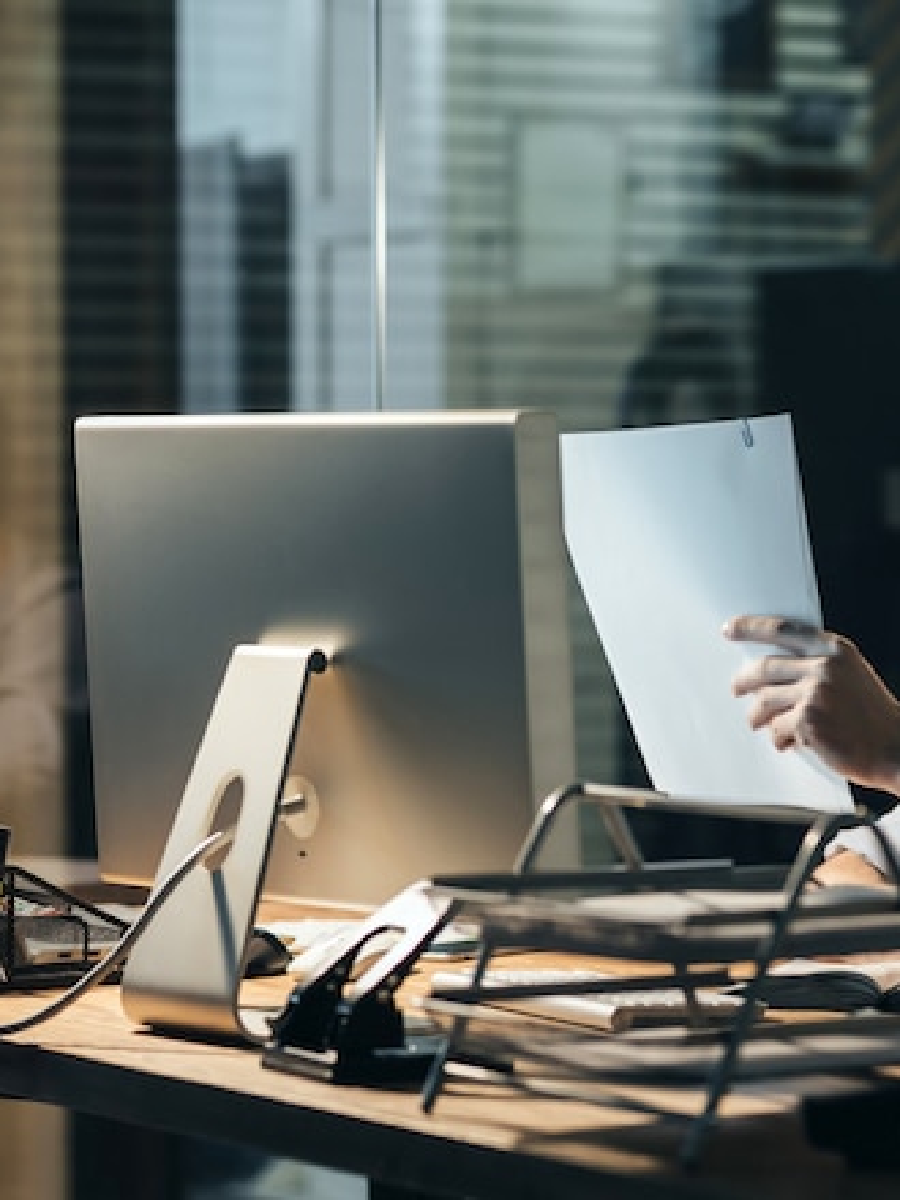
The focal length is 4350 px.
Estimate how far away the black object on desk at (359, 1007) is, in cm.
299.7
